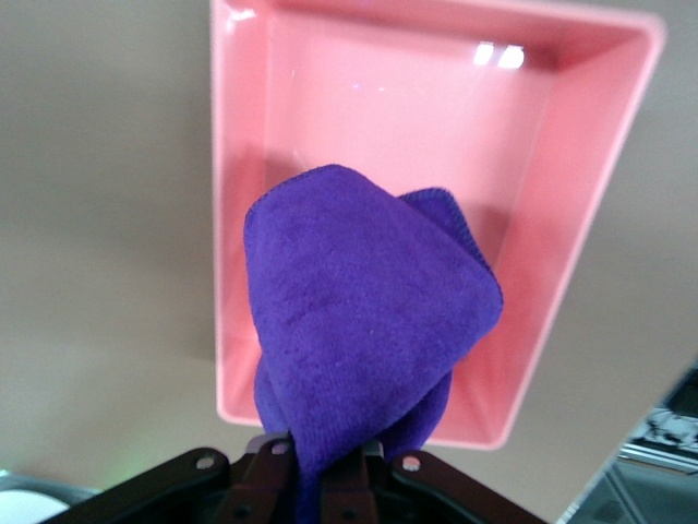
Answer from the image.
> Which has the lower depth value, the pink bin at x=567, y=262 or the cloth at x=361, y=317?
the cloth
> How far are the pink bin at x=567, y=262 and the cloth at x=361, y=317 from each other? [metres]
approx. 0.190 m
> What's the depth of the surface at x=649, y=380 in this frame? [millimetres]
approx. 448 mm
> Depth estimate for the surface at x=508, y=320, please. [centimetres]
approx. 36.3 cm
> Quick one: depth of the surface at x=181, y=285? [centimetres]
approx. 40.7 cm
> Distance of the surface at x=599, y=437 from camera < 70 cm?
yes
